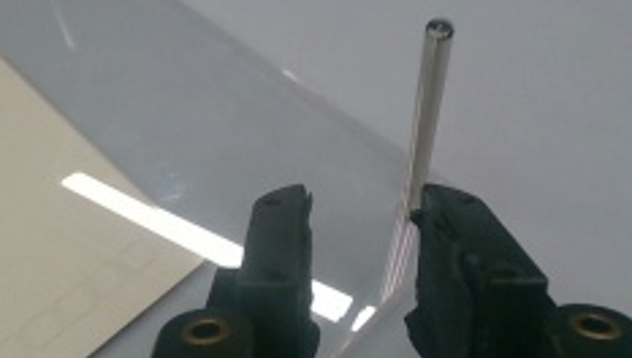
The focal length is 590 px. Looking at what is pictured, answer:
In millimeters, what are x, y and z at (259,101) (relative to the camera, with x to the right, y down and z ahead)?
(-20, -27, 208)

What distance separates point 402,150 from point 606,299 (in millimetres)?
75

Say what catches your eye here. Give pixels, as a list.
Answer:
- tall pin (427, 101)

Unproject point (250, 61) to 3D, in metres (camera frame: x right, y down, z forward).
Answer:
(-0.024, -0.044, 0.221)

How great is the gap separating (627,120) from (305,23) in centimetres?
12.3

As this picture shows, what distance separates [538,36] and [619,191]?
2.94 inches

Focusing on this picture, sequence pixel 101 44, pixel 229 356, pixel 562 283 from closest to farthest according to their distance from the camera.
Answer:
pixel 229 356
pixel 562 283
pixel 101 44

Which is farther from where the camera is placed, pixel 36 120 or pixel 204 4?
pixel 204 4

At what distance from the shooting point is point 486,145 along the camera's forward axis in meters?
0.196

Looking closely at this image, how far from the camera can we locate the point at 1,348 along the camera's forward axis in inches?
6.03

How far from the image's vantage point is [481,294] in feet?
0.236

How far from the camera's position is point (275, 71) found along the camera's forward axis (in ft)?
0.713

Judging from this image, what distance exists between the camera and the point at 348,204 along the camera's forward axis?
182 mm

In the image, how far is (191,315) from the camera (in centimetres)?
7.2

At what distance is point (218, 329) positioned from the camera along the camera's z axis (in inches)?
2.74

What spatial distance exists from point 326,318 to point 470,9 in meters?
0.146

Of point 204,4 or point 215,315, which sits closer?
point 215,315

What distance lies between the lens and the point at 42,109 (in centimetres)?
20.5
